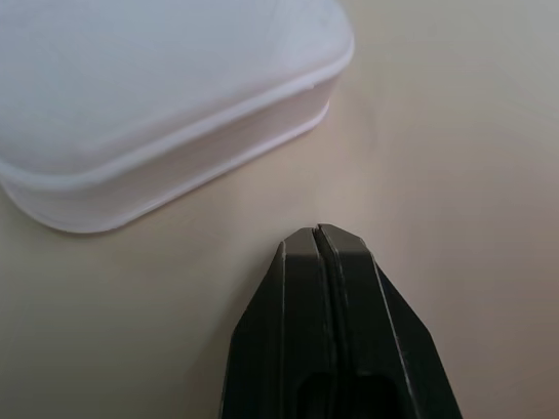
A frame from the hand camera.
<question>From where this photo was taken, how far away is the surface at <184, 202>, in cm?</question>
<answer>Looks like 9.6 centimeters.</answer>
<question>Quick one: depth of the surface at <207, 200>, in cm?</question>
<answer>About 9.8 centimeters.</answer>
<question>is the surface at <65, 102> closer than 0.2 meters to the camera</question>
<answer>Yes.</answer>
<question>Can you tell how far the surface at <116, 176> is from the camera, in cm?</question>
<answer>Somewhere near 7.3 centimeters.</answer>
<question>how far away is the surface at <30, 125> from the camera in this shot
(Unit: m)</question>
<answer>Maybe 0.070 meters.</answer>
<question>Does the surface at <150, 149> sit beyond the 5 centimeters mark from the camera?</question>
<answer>Yes.</answer>
